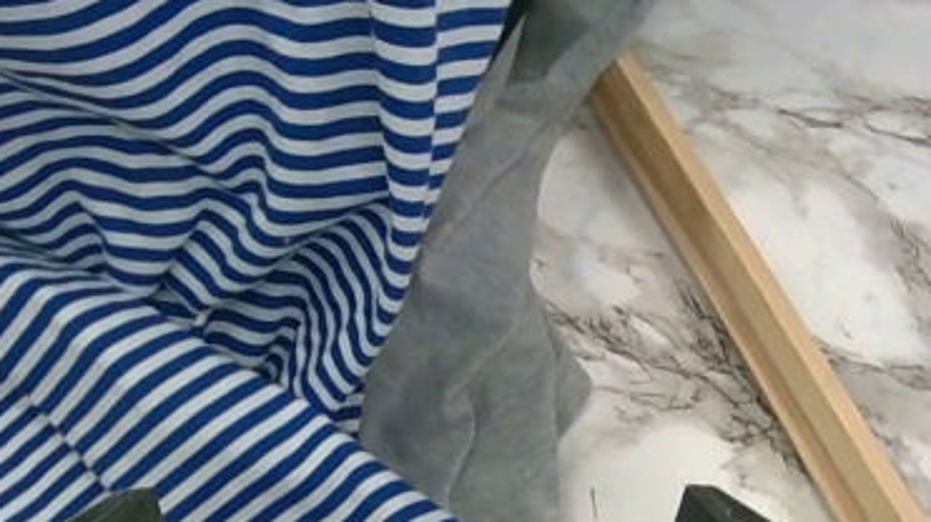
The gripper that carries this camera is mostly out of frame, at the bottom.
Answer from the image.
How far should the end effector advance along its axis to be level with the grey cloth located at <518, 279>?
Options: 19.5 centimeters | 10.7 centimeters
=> 19.5 centimeters
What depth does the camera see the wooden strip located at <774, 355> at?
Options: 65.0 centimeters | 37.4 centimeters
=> 37.4 centimeters
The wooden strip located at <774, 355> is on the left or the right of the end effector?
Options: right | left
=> right
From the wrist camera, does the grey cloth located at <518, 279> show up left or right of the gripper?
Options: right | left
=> right
